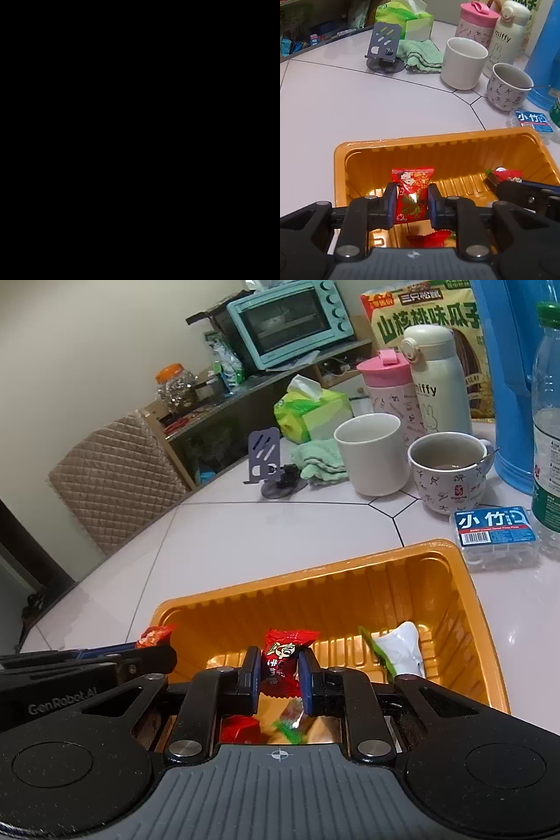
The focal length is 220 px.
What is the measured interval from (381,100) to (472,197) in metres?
0.230

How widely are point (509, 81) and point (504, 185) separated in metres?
0.319

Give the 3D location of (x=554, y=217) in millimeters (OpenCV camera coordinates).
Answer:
(78, 45, 105)

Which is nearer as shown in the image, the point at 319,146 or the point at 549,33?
the point at 319,146

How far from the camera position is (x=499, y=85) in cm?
37.6

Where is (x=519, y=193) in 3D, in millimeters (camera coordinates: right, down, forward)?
(77, 42, 157)

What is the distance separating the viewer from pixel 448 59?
399mm

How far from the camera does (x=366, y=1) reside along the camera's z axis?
1.011m

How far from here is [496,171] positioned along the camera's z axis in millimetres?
291

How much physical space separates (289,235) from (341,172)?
15.9 centimetres

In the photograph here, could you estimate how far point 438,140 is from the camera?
0.260 metres

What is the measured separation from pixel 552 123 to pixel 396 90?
31.2cm

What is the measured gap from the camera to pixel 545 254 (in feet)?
0.175

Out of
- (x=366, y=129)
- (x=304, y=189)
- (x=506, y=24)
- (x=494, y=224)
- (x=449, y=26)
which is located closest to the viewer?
(x=494, y=224)

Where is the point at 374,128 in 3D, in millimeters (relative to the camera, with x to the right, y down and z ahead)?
(-72, -18, 348)

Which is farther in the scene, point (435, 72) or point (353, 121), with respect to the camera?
point (435, 72)

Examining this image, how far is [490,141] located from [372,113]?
200 millimetres

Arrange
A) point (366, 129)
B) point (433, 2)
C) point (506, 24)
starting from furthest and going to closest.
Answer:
1. point (433, 2)
2. point (506, 24)
3. point (366, 129)

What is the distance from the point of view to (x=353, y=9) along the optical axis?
1.092 metres

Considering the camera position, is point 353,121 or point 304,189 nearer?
point 304,189

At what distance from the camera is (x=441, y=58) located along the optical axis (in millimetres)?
475

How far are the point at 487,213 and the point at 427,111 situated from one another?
1.007 ft

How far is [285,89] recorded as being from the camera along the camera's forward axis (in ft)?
1.239
